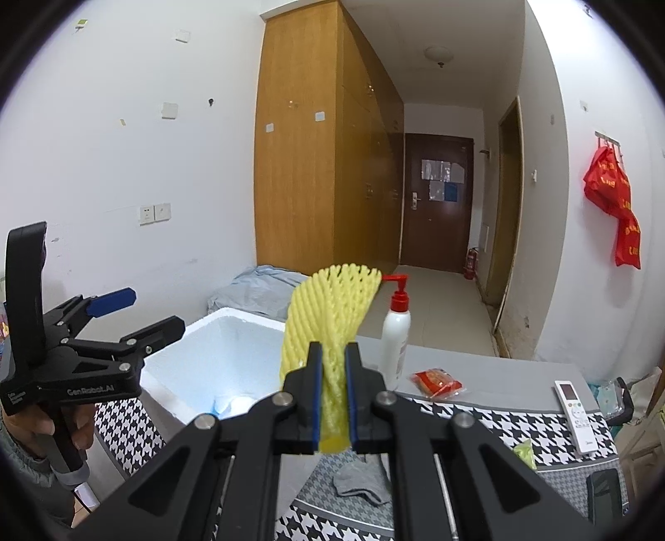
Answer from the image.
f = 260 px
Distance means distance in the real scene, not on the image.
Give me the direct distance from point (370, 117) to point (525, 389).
2.13 meters
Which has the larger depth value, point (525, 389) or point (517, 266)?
point (517, 266)
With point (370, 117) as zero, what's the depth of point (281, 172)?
-0.31 meters
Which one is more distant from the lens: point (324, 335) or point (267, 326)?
point (267, 326)
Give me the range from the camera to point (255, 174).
1.55 meters
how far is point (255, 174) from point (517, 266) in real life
2.01 meters
